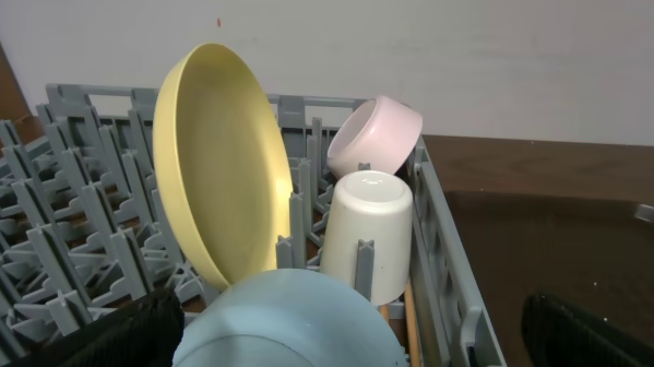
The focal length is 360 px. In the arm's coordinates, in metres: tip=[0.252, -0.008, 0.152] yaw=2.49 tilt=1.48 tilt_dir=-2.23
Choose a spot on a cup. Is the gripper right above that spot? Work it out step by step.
Cup: pixel (368, 233)
Where the gripper would land: below the image
Gap right in the image ≈ 0.019 m
Gap up in the image ≈ 0.133 m
Image right, in the arm's axes = (cos(yaw), sin(yaw)) = (cos(2.49), sin(2.49)) = (-0.795, 0.606)
Image up, in the arm's axes = (-sin(yaw), cos(yaw)) = (-0.606, -0.795)
Move = gap right · image right + gap up · image up = 0.019 · (-0.795, 0.606) + 0.133 · (-0.606, -0.795) = (-0.096, -0.094) m
Goal = tip + move = (0.252, -0.008) + (-0.096, -0.094) = (0.156, -0.102) m
Length of the move = √((-0.096)² + (-0.094)²) = 0.134 m
Lined up (within 0.02 m)? 0.134 ≥ 0.02, so no
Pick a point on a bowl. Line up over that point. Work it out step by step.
Bowl: pixel (292, 326)
Where the gripper would land: below the image
Gap right in the image ≈ -0.019 m
Gap up in the image ≈ 0.026 m
Image right, in the arm's axes = (cos(yaw), sin(yaw)) = (cos(2.49), sin(2.49)) = (-0.795, 0.606)
Image up, in the arm's axes = (-sin(yaw), cos(yaw)) = (-0.606, -0.795)
Move = gap right · image right + gap up · image up = -0.019 · (-0.795, 0.606) + 0.026 · (-0.606, -0.795) = (-0.001, -0.032) m
Goal = tip + move = (0.252, -0.008) + (-0.001, -0.032) = (0.251, -0.040) m
Length of the move = √((-0.001)² + (-0.032)²) = 0.032 m
Already lined up (within 0.02 m)? 0.032 ≥ 0.02, so no
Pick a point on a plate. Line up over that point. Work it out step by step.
Plate: pixel (221, 166)
Where the gripper would land: below the image
Gap right in the image ≈ -0.097 m
Gap up in the image ≈ 0.183 m
Image right, in the arm's axes = (cos(yaw), sin(yaw)) = (cos(2.49), sin(2.49)) = (-0.795, 0.606)
Image up, in the arm's axes = (-sin(yaw), cos(yaw)) = (-0.606, -0.795)
Move = gap right · image right + gap up · image up = -0.097 · (-0.795, 0.606) + 0.183 · (-0.606, -0.795) = (-0.034, -0.204) m
Goal = tip + move = (0.252, -0.008) + (-0.034, -0.204) = (0.218, -0.212) m
Length of the move = √((-0.034)² + (-0.204)²) = 0.207 m
Already lined up (within 0.02 m)? 0.207 ≥ 0.02, so no
